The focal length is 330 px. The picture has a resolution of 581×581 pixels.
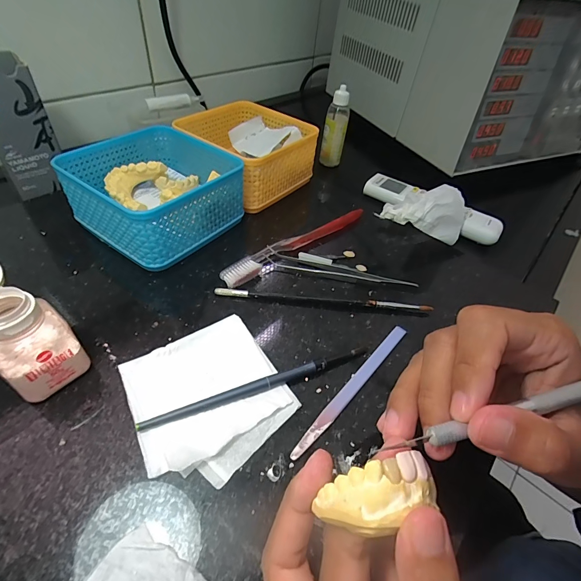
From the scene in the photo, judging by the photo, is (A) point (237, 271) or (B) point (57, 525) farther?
(A) point (237, 271)

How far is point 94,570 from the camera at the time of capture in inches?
6.34

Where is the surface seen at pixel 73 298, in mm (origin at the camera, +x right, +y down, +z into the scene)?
(-177, 7, 273)

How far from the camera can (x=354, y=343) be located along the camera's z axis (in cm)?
26.7

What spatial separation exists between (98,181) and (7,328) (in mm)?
210

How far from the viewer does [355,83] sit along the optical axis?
569mm

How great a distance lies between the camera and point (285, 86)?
697mm

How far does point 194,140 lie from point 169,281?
0.165 meters

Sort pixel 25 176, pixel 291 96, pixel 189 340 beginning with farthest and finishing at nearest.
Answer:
pixel 291 96, pixel 25 176, pixel 189 340

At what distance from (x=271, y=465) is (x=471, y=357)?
131mm

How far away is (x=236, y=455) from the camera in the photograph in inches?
7.91

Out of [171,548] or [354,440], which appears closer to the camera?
[171,548]

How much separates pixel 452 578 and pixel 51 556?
182mm

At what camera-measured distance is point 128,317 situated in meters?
0.264

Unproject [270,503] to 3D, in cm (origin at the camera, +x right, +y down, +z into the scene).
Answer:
(-1.1, 12.0, 18.7)

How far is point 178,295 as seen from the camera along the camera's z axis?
0.286 metres

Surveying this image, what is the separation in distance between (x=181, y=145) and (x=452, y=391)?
14.26 inches

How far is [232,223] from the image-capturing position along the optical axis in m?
0.352

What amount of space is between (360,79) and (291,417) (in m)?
0.571

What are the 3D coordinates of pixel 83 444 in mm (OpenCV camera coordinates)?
(-123, 92, 199)

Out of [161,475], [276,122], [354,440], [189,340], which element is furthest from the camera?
[276,122]

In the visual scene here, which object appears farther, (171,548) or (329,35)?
(329,35)

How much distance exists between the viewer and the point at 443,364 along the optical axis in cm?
15.1
